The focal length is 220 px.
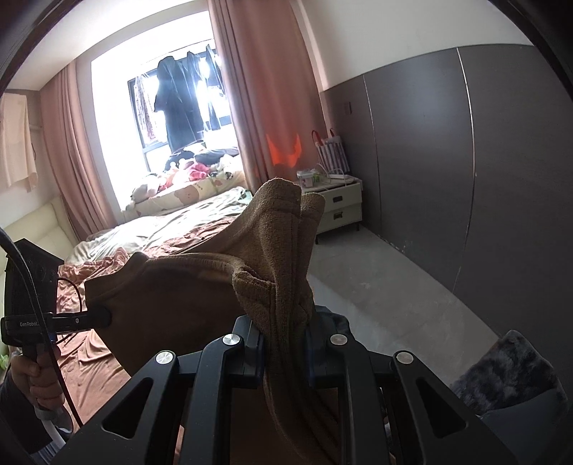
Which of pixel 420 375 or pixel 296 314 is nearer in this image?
pixel 420 375

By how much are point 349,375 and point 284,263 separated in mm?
51

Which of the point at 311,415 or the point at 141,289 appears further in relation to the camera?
the point at 141,289

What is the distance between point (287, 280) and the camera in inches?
3.60

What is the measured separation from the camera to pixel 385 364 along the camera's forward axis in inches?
2.64

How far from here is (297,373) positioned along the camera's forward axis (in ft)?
0.28

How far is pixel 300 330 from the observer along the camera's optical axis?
8.9cm

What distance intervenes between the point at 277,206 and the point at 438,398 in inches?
3.92

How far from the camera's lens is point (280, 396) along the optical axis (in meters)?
0.09

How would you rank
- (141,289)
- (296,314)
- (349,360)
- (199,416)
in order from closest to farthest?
(199,416) → (349,360) → (296,314) → (141,289)

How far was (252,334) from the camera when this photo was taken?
0.09 m

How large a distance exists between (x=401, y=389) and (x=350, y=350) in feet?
0.08

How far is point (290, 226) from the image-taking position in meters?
0.10

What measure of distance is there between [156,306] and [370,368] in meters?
0.15

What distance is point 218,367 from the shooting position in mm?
63

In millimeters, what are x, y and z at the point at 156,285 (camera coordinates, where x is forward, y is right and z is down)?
(144, -91, 28)

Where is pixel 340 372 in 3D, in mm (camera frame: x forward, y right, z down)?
(66, 19, 42)

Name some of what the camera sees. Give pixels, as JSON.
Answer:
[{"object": "cream nightstand", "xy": [340, 200]}]
